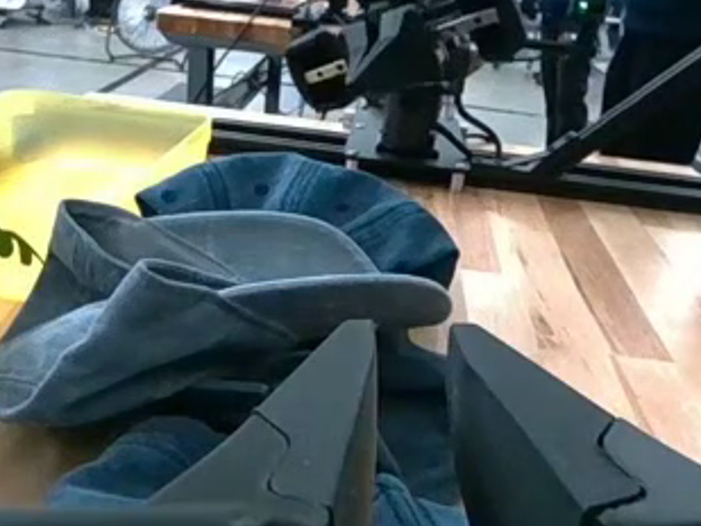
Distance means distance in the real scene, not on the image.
direct distance the spot at pixel (457, 171)–the spot at pixel (64, 32): 495.2 centimetres
Distance (the spot at pixel (184, 320), the spot at pixel (683, 300)): 41.4 centimetres
the spot at pixel (28, 146) depth value: 68.3 centimetres
